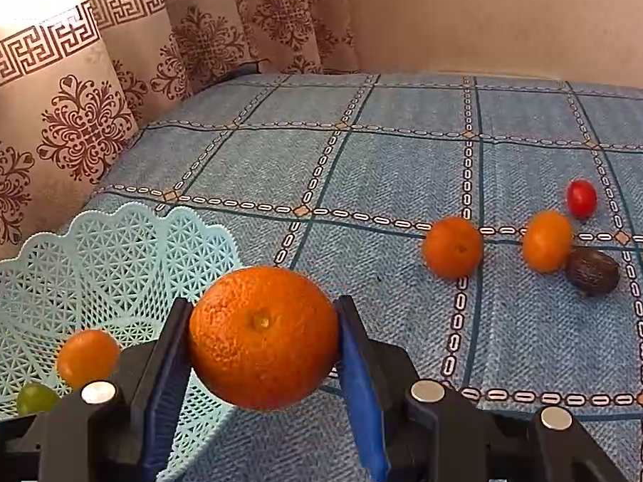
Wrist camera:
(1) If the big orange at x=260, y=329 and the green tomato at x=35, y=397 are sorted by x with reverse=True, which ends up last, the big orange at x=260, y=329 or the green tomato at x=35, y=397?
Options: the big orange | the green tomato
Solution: the green tomato
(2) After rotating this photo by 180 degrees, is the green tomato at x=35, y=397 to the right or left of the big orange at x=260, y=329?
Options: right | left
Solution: right
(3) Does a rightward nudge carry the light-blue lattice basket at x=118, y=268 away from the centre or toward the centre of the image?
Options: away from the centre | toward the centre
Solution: toward the centre
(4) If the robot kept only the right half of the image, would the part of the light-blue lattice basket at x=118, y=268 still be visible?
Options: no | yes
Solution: no
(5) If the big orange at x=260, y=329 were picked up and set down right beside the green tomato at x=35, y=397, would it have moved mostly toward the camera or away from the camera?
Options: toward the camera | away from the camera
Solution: away from the camera
